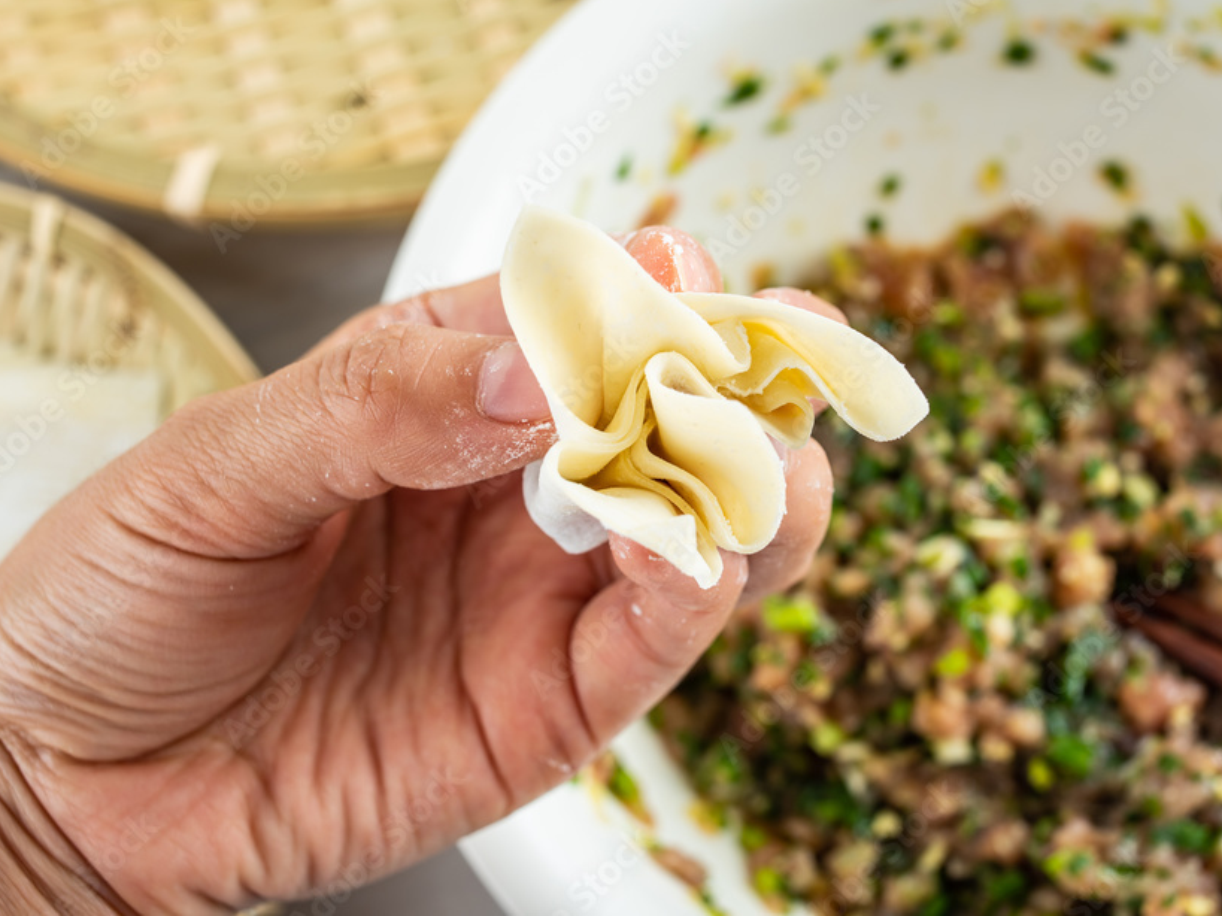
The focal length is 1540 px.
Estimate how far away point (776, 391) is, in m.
0.226
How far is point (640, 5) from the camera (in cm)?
31.0
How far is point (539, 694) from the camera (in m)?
0.287
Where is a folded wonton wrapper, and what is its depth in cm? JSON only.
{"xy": [675, 399], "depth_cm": 20.8}
